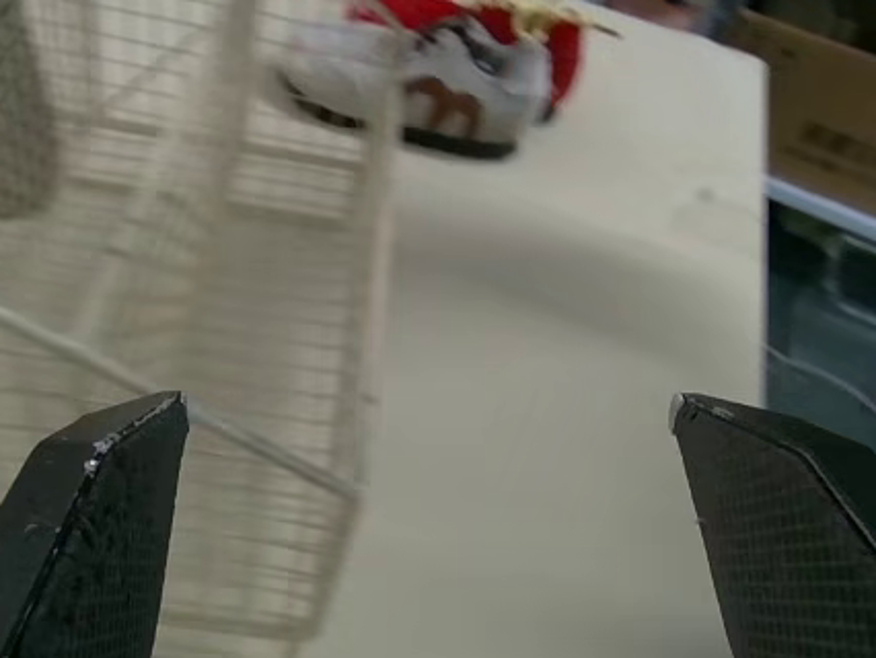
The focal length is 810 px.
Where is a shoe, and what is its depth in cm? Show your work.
Pixel: (473, 89)
Opposite edges: (293, 43), (548, 106)
Size in the image = √((548 - 293)² + (106 - 43)²) = 263 px
True size ≈ 15.8 cm
Distance = focal length · true size / size in the image = 810 · 15.8 / 263 = 48.7 cm
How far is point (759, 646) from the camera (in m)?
0.083
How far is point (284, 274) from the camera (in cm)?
38.6
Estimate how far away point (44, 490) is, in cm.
6.9
